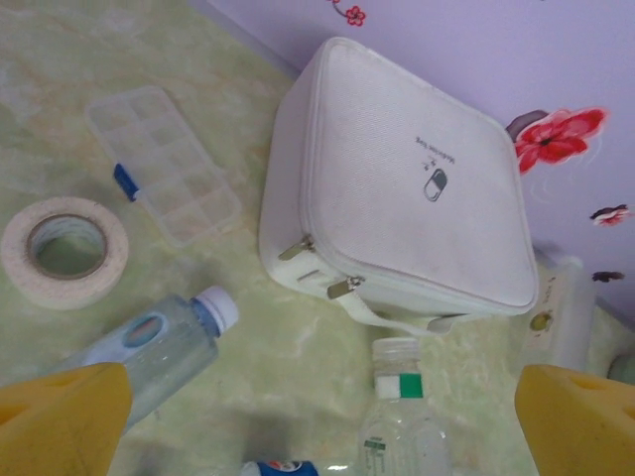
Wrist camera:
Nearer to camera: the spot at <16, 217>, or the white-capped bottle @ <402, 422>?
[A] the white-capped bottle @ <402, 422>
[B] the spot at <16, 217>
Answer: B
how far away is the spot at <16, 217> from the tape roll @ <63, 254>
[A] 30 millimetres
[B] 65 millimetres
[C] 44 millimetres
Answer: C
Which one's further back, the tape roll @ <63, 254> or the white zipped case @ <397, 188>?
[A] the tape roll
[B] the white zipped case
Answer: B
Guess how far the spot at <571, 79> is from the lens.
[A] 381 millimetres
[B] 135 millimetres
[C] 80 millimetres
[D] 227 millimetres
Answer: A
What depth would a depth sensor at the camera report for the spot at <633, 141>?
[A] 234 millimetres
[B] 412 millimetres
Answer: B
